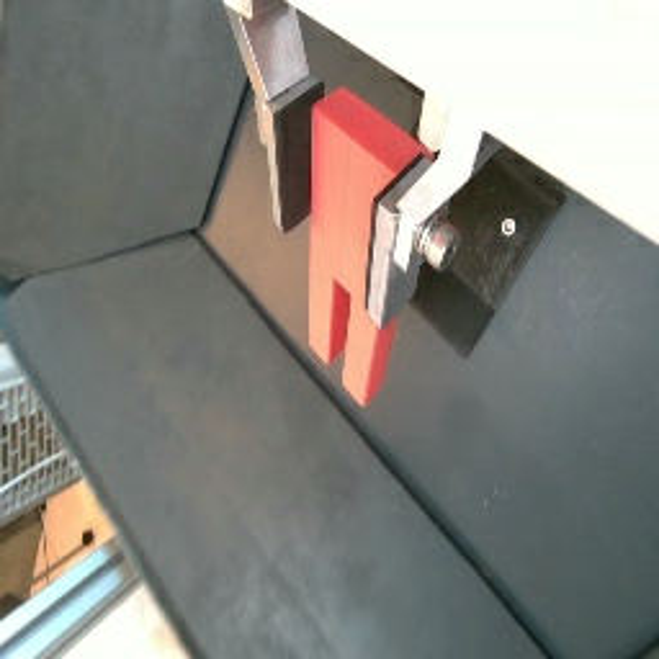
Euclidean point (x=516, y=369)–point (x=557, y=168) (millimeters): 285
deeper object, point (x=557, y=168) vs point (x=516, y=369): point (x=516, y=369)
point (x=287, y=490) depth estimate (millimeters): 378
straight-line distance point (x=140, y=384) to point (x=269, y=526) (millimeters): 174
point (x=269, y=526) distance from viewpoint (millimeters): 369
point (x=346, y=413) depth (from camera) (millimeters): 408
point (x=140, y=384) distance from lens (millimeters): 414
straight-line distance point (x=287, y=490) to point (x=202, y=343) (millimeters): 148
